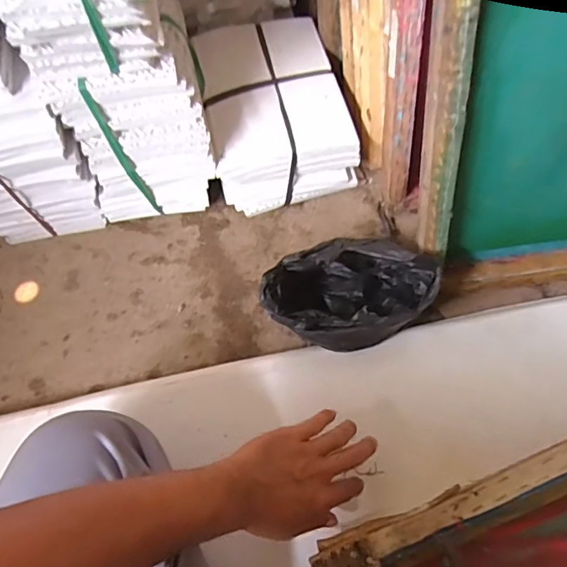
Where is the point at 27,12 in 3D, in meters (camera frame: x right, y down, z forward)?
(-0.237, -0.251, 0.457)

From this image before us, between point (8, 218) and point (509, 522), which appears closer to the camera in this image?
point (509, 522)

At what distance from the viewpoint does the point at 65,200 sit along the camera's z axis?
2.170 feet

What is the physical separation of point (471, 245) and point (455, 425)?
0.231 m

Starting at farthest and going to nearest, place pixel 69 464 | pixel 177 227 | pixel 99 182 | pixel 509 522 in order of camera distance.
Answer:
pixel 177 227, pixel 99 182, pixel 509 522, pixel 69 464

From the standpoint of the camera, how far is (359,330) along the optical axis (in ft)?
1.892

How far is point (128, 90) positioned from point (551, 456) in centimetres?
60.5

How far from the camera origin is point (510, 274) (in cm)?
63.7

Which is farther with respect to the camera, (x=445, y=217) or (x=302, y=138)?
(x=302, y=138)

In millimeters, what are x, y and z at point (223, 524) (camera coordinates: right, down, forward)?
(-50, 200, 409)

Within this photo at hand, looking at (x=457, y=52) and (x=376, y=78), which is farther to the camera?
(x=376, y=78)

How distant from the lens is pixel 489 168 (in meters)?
0.571

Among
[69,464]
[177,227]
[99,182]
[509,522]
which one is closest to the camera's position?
[69,464]

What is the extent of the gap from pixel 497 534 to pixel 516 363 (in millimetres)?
195

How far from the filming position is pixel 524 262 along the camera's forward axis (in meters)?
0.652

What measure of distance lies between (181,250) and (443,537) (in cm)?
48.0

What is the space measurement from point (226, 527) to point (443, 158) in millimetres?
412

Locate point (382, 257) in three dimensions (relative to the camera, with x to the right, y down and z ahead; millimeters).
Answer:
(117, -31, 587)

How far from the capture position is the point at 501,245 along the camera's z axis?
651mm

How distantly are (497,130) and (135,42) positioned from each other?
0.398 metres

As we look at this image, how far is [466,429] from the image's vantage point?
56.3 centimetres

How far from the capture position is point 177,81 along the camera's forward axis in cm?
55.1

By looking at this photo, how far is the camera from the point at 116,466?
0.431 metres
